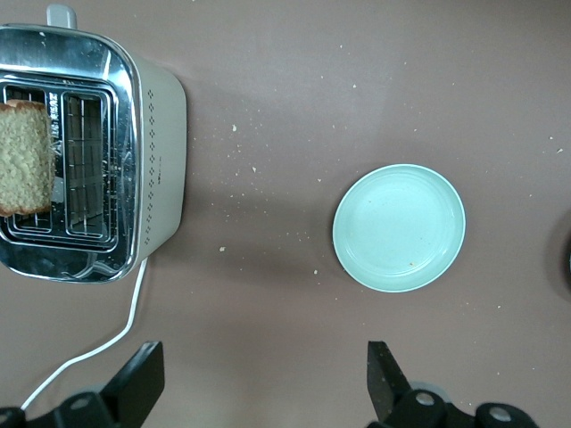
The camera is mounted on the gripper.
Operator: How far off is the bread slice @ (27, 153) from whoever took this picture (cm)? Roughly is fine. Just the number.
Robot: 32
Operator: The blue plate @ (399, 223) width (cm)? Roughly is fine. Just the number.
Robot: 20
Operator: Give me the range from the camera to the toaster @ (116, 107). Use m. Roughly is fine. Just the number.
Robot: 0.32
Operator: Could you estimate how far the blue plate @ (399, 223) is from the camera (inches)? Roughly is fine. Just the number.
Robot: 21
